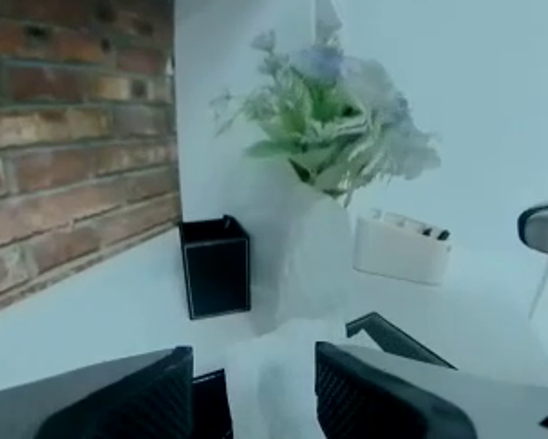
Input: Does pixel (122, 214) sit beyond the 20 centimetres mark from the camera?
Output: Yep.
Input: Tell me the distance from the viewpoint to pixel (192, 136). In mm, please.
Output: 403 millimetres.
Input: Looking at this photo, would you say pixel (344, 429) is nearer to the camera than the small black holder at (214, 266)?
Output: Yep.
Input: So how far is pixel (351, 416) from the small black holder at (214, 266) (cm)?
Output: 29.1 centimetres.
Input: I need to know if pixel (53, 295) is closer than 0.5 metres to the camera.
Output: Yep.
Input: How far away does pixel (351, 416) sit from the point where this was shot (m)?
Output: 0.071 metres.
